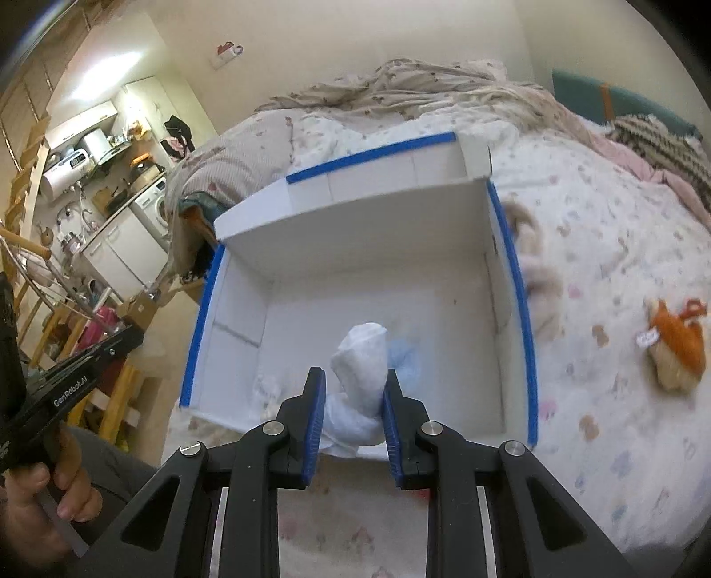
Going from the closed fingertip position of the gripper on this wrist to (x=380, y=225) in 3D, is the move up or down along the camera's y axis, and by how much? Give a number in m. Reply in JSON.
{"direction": "up", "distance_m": 0.127}

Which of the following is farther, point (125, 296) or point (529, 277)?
point (125, 296)

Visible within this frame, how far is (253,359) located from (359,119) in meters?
1.23

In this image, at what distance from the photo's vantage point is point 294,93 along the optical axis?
1.17m

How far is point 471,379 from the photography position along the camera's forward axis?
259mm

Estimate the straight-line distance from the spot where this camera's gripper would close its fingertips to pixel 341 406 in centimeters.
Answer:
2.1

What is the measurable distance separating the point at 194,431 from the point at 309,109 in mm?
1490

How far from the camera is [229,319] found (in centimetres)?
33.3

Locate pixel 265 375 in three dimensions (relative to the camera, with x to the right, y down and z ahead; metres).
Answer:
(-0.121, 0.091, 0.355)

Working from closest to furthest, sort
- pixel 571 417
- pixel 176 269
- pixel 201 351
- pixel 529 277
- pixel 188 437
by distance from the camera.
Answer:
pixel 571 417 < pixel 529 277 < pixel 201 351 < pixel 188 437 < pixel 176 269

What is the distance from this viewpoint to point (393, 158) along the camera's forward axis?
1.390 ft

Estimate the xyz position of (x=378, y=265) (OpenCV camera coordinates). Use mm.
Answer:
(34, -57, 357)

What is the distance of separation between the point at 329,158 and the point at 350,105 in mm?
682

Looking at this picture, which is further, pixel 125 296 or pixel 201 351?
pixel 125 296

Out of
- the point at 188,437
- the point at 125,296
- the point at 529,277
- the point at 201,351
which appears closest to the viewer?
the point at 529,277

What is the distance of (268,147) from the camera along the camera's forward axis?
0.77m

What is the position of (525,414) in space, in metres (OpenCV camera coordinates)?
(0.112, 0.069, 0.143)

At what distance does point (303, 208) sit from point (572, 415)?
53.7 centimetres

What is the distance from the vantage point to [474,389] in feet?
0.83

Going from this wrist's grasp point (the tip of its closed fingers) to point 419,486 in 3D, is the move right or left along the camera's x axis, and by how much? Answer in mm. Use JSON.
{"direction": "right", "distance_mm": 18}

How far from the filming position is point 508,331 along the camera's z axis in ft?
0.72

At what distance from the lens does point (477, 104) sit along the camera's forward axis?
70.7cm

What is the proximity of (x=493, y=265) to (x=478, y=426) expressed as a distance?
0.572 ft

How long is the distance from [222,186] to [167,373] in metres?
1.24

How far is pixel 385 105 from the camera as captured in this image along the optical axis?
105.8 cm

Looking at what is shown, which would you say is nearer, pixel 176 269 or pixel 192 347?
pixel 192 347

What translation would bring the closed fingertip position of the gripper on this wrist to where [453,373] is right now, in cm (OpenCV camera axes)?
(10.4, 3.2, 14.0)
